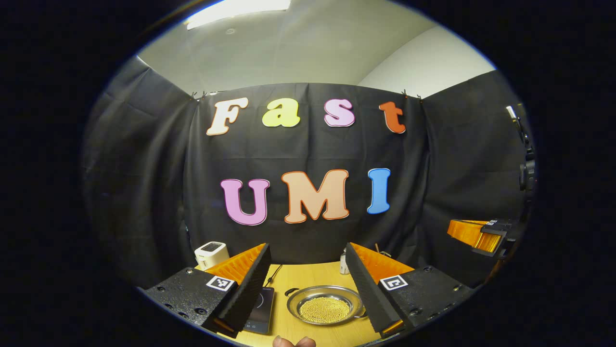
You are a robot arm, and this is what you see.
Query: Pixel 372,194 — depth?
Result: 79.7 centimeters.
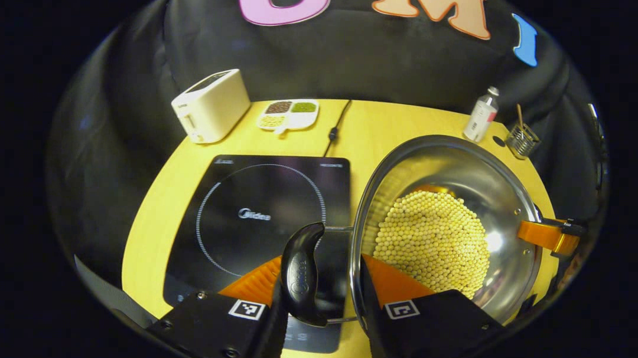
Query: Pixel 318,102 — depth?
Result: 52.1 centimeters.
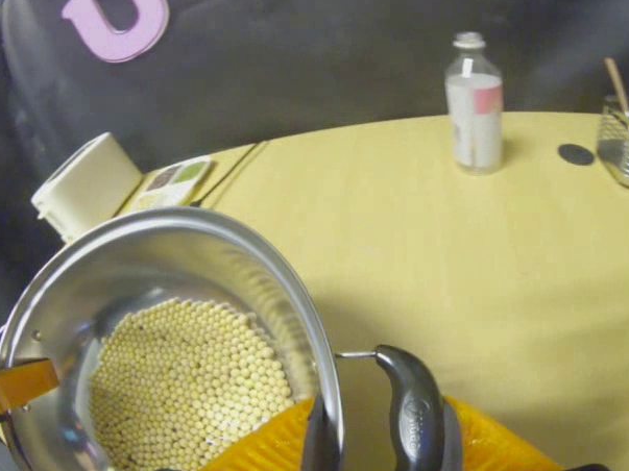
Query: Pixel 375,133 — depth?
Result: 51.3 centimeters.
